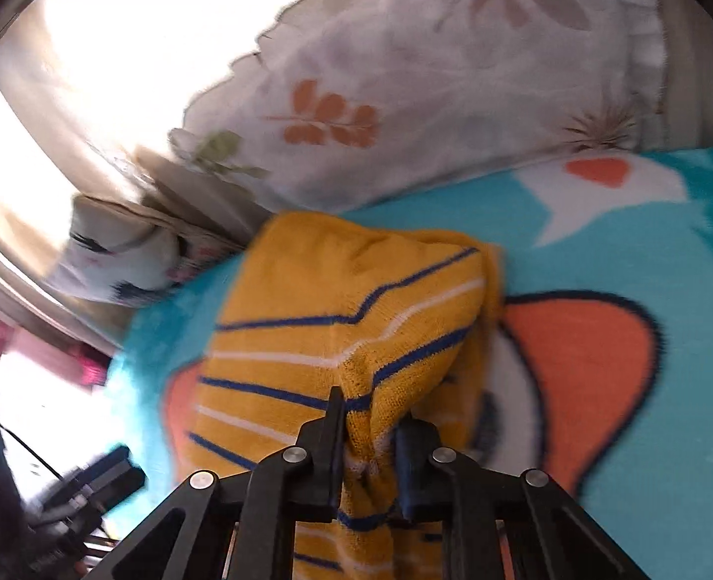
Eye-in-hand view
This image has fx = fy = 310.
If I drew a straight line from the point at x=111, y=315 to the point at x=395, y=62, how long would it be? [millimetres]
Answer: ~802 millimetres
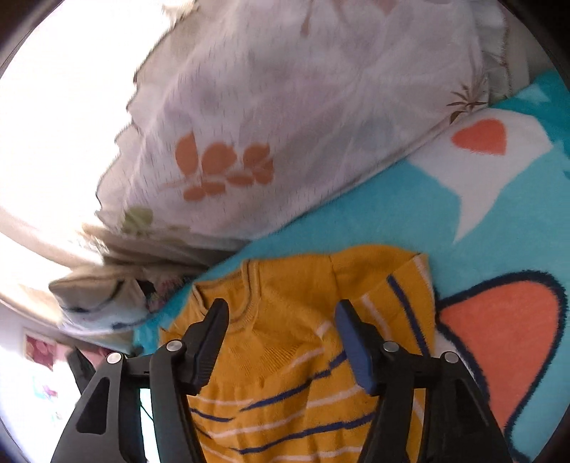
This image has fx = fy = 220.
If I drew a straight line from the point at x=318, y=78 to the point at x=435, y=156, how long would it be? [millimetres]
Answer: ~123 millimetres
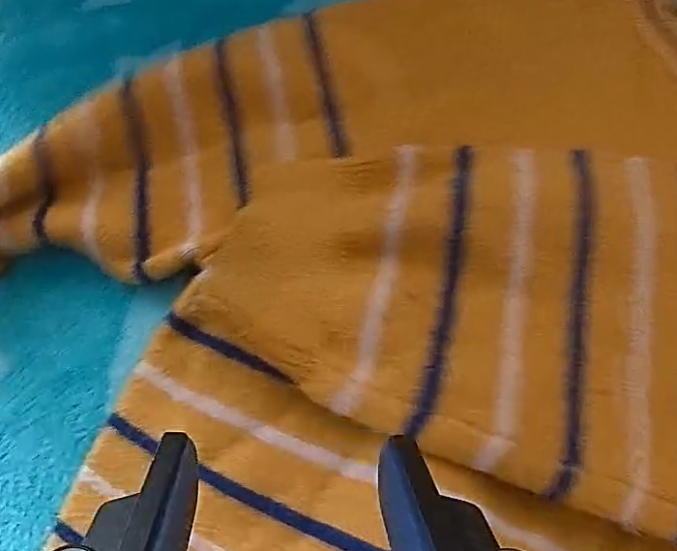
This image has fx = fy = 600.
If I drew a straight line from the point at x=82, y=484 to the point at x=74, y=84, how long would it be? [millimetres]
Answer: ~216 millimetres
